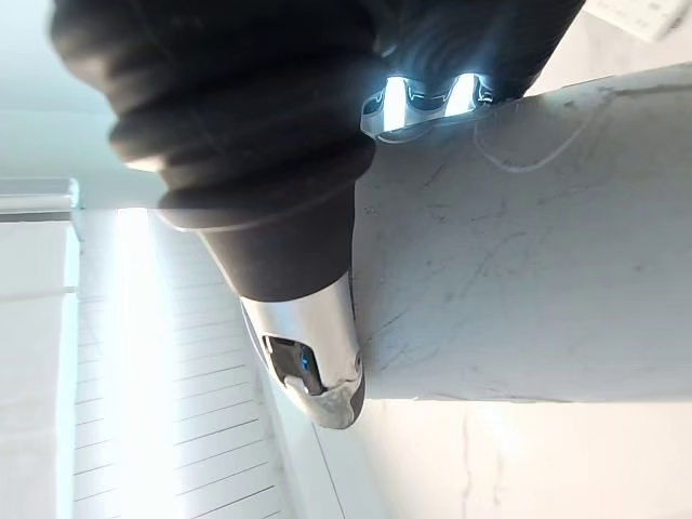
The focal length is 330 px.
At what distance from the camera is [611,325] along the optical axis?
7.6cm

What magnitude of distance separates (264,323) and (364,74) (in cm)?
5.3

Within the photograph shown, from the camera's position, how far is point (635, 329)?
74 mm

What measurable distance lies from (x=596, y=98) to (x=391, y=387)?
89 millimetres

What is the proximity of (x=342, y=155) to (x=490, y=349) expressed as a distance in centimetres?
6.1

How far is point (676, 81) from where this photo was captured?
0.070 meters

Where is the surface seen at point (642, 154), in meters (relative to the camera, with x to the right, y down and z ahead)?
(0.067, -0.026, 0.071)

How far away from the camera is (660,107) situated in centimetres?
7.2

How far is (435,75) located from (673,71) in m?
0.056

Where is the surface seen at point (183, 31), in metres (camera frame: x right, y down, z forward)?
(-0.022, -0.035, 0.046)

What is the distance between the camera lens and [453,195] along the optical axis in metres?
0.080

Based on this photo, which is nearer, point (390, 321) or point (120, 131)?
point (120, 131)

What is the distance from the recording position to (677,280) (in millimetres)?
71

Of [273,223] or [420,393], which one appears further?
[420,393]

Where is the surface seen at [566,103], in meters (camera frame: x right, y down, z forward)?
(0.057, -0.043, 0.082)

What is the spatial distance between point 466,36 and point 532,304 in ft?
0.206

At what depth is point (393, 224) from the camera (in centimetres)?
8.1

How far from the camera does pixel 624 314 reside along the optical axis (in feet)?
0.243

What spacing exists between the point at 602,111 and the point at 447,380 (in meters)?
0.076

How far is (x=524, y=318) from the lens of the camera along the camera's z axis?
80mm

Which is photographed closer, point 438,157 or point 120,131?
point 120,131
